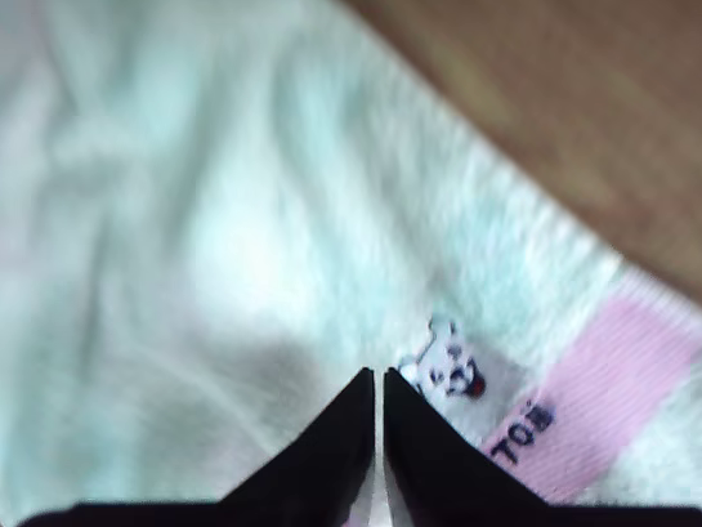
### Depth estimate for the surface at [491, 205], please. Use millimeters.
142 mm, roughly.

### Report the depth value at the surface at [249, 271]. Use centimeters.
It's 17.4 cm away.

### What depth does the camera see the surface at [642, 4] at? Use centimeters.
Estimated at 12.7 cm.

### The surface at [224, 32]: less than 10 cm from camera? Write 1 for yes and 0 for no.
0

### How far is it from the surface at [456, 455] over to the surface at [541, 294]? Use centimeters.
6.0 cm or so.

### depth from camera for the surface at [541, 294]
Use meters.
It's roughly 0.137 m from the lens.

